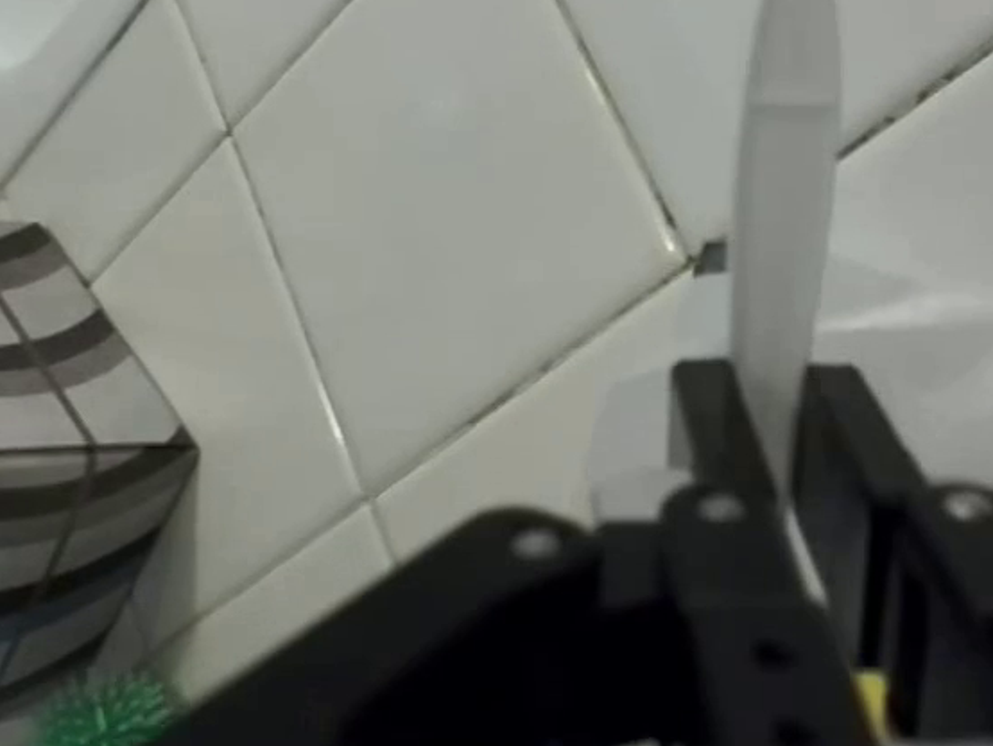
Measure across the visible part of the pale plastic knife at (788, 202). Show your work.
Physical span ≈ 1.2 cm
Opposite edges: (733, 196), (830, 207)
Span in the image = √((830 - 733)² + (207 - 196)²) = 98 px
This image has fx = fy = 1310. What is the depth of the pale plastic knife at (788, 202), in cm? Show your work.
Distance from the camera = focal length · physical span / span in the image = 1310 · 1.2 / 98 = 16.0 cm
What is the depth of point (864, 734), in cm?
8.9
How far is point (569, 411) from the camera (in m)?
0.290
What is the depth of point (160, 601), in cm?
38.7
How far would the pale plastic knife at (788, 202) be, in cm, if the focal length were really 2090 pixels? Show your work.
Distance from the camera = focal length · physical span / span in the image = 2090 · 1.2 / 98 = 25.6 cm
